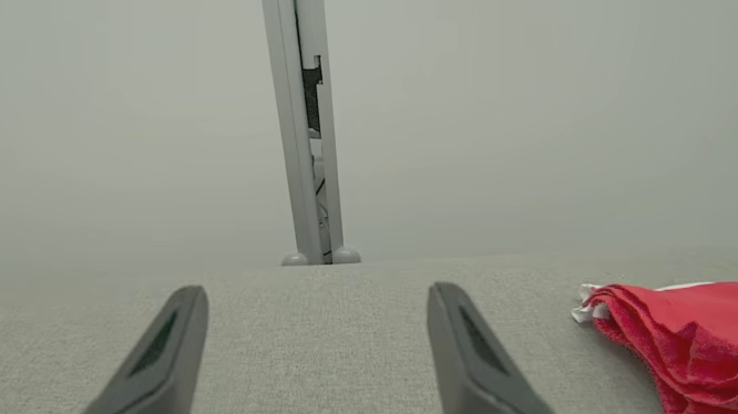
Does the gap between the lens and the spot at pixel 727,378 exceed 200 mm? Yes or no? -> Yes.
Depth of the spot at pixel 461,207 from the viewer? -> The spot at pixel 461,207 lies at roughly 752 mm from the camera.
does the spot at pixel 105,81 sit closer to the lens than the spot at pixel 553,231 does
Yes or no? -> Yes.
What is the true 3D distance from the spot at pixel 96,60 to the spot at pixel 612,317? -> The estimated distance from the spot at pixel 612,317 to the spot at pixel 96,60 is 621 mm.
